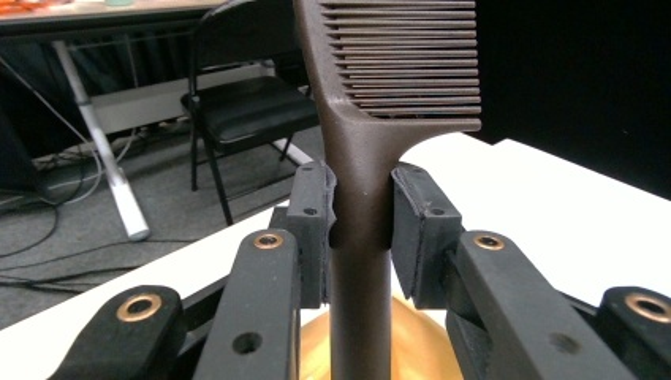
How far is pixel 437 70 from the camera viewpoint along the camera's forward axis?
0.103 metres

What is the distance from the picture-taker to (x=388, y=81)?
0.103m

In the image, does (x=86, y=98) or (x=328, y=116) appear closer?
(x=328, y=116)

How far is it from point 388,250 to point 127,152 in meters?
1.862

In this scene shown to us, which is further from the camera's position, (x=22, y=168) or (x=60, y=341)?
(x=22, y=168)

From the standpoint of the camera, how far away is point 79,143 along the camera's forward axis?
143.7cm

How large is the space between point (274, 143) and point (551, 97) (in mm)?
1192

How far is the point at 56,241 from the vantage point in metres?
1.175

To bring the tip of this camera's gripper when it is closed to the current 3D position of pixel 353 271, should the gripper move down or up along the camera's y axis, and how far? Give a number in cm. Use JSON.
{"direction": "down", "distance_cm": 1.8}

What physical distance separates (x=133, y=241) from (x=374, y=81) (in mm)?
1310

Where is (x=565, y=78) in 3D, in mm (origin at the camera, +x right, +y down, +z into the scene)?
(619, -296, 907)

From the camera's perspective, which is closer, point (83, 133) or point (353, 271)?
point (353, 271)

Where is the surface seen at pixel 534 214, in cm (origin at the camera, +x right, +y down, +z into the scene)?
(21.9, 2.8, 37.2)

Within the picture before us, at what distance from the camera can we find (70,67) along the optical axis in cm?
110.3

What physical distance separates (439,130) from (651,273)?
0.344 m

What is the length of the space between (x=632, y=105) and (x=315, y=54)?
39.71 inches

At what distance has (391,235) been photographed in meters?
0.104

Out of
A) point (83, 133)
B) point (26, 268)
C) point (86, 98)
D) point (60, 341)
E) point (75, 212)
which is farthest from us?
point (83, 133)

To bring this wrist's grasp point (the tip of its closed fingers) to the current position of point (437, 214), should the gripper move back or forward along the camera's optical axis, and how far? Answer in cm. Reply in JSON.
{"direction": "back", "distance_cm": 3.1}

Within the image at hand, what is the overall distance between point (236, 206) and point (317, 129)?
2.446 ft

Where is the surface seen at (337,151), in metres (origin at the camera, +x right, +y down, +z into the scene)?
(0.001, -0.011, 0.102)

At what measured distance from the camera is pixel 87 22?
0.703m

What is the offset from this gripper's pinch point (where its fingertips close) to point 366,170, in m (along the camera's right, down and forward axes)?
(-0.001, -0.012, -0.012)

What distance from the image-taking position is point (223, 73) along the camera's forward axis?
1.453 m

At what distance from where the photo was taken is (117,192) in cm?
133.2

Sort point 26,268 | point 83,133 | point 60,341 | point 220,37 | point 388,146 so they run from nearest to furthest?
point 388,146 < point 60,341 < point 220,37 < point 26,268 < point 83,133

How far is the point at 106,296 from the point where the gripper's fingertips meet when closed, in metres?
0.298
